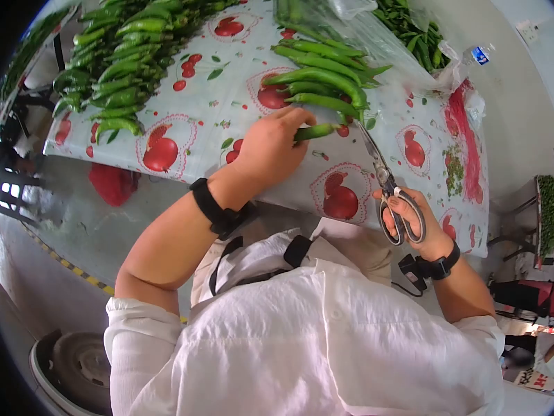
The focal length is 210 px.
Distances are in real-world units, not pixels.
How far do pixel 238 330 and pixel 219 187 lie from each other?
0.501 feet

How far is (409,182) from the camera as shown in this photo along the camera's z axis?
1.148 feet

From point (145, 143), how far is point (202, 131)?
0.103m

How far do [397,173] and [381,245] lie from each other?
15.9 cm

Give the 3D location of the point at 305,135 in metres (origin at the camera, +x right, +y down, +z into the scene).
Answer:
(0.033, -0.088, 0.246)

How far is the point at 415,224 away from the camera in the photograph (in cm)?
25.1

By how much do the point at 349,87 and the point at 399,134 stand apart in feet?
0.502

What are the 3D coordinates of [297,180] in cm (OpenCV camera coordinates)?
(3.0, -4.1, 32.1)

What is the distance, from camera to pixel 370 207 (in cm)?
33.2

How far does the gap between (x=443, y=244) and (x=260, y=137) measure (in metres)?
0.300

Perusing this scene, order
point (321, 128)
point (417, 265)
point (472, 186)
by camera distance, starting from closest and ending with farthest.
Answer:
point (321, 128), point (417, 265), point (472, 186)

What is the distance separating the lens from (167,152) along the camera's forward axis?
291mm

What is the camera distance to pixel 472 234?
38.4 cm

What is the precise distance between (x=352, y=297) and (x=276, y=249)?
0.206 metres

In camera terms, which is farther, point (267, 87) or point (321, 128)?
point (267, 87)

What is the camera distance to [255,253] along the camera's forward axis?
0.379 m

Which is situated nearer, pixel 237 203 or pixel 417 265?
pixel 237 203

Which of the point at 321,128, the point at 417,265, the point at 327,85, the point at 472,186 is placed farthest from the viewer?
the point at 472,186

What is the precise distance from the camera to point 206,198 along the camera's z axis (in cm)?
23.4

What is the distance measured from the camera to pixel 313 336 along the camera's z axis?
156mm

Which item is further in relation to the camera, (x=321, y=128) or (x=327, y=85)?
(x=327, y=85)

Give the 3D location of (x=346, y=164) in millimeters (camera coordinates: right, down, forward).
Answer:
(113, -71, 331)

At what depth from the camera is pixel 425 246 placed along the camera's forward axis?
0.871 feet
